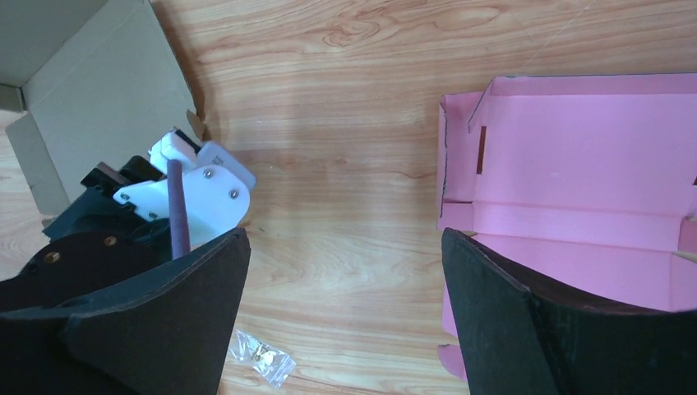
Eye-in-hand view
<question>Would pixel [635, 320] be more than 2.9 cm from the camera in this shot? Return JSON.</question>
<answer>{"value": true}</answer>
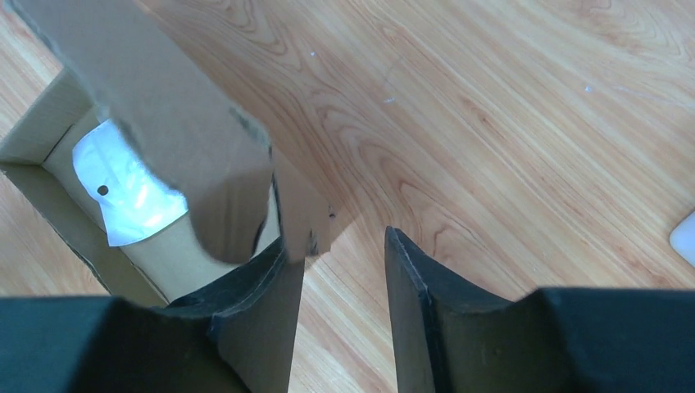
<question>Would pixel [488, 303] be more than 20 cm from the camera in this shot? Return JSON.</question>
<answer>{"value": false}</answer>
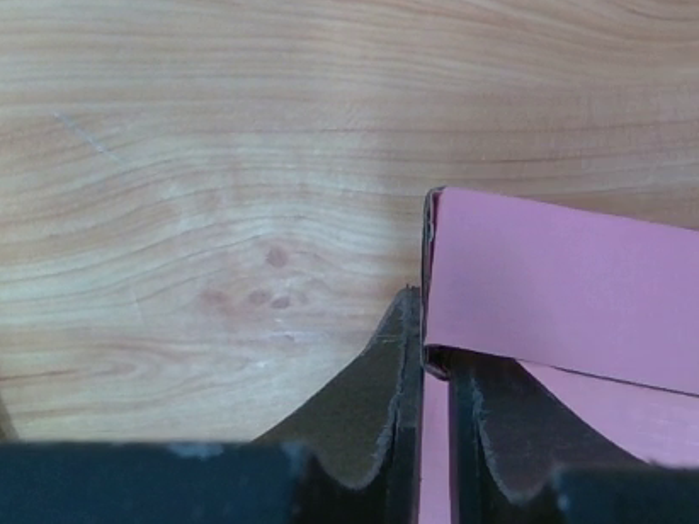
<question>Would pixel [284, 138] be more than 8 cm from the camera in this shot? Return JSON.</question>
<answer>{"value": true}</answer>
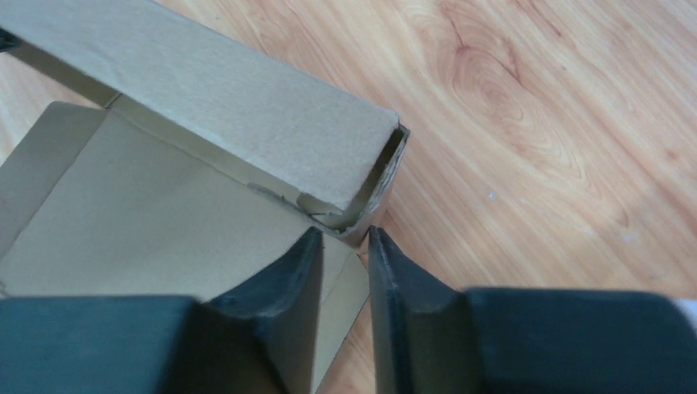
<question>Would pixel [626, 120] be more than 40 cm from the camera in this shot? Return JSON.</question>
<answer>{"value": false}</answer>
